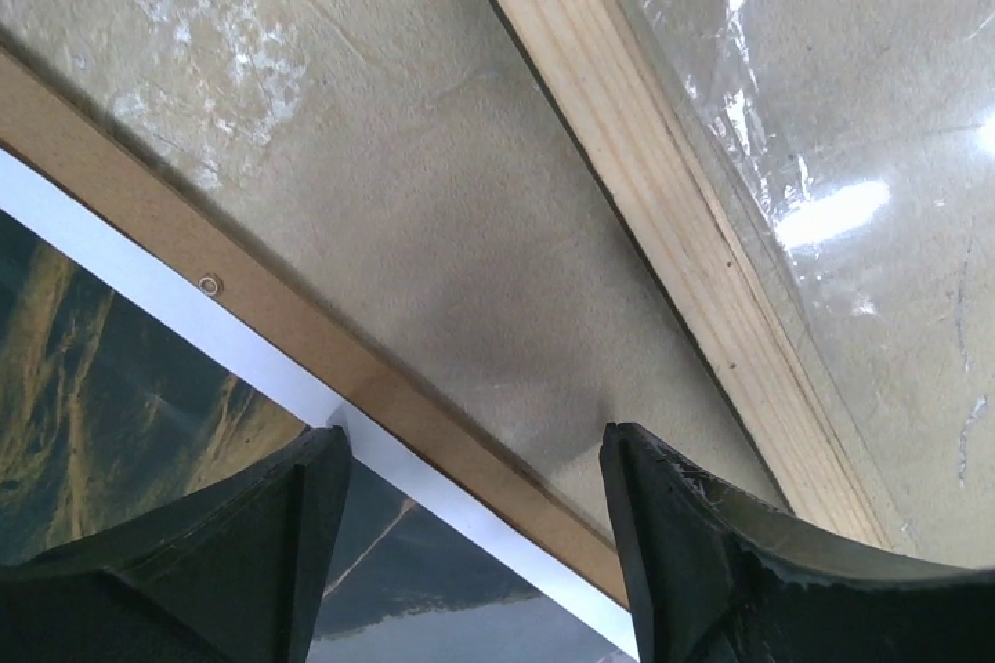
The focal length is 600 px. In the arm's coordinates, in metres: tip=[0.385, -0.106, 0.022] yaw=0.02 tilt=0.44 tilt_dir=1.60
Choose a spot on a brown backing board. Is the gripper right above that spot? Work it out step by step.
Brown backing board: at (575, 33)
Going straight down, the gripper lands at: (479, 424)
Offset right in the image ≈ 0.019 m
Offset up in the image ≈ 0.090 m
Image right, in the arm's axes = (cos(yaw), sin(yaw)) = (cos(0.02), sin(0.02)) = (1.000, 0.020)
Image up, in the arm's axes = (-sin(yaw), cos(yaw)) = (-0.020, 1.000)
Move = offset right * image right + offset up * image up = 0.019 * (1.000, 0.020) + 0.090 * (-0.020, 1.000) = (0.017, 0.090) m
Target = tip + move = (0.385, -0.106) + (0.017, 0.090) = (0.402, -0.016) m
Length of the move = sqrt(0.017^2 + 0.090^2) = 0.092 m
Lined up (within 0.02 m)? 0.092 >= 0.02, so no
